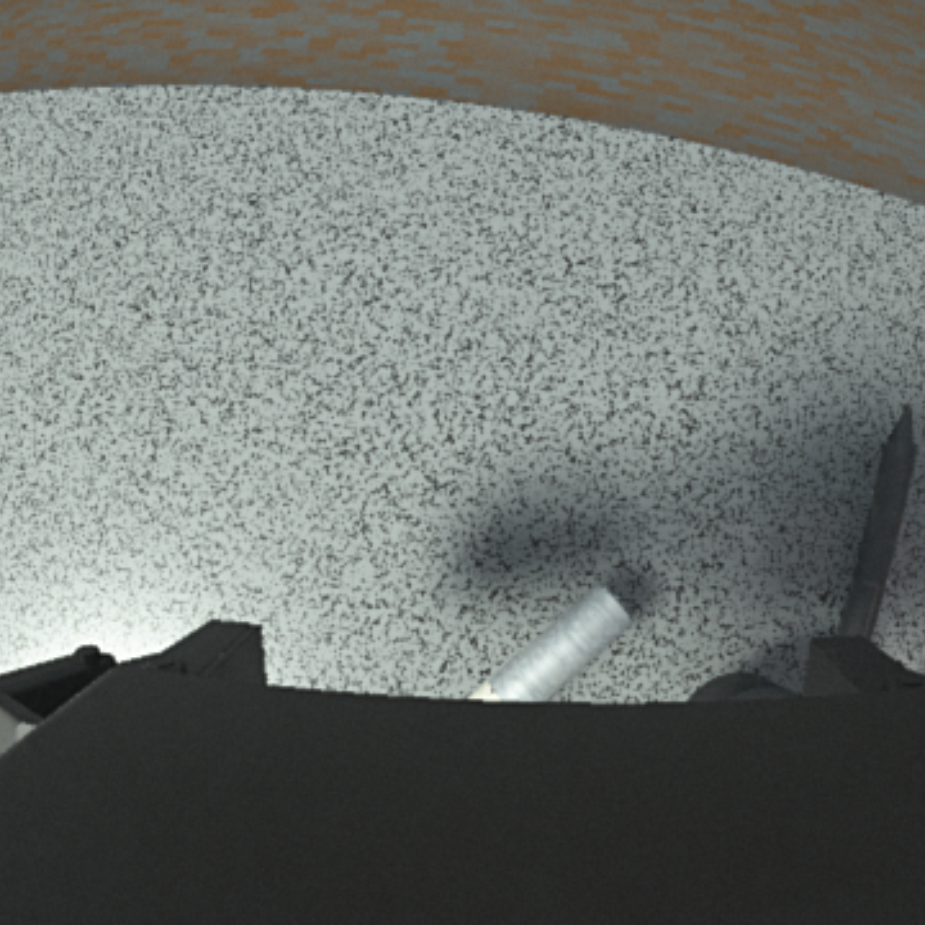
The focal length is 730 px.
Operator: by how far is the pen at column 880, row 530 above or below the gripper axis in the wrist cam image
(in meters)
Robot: up: 0.015 m
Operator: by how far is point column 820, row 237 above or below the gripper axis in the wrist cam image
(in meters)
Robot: up: 0.101 m
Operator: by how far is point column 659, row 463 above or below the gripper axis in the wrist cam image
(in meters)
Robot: up: 0.033 m
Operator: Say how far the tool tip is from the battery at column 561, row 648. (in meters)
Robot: 0.045 m
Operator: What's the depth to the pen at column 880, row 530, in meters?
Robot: 0.189 m
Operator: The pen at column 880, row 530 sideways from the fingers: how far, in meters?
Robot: right: 0.096 m
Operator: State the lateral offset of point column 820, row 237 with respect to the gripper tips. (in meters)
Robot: right: 0.088 m
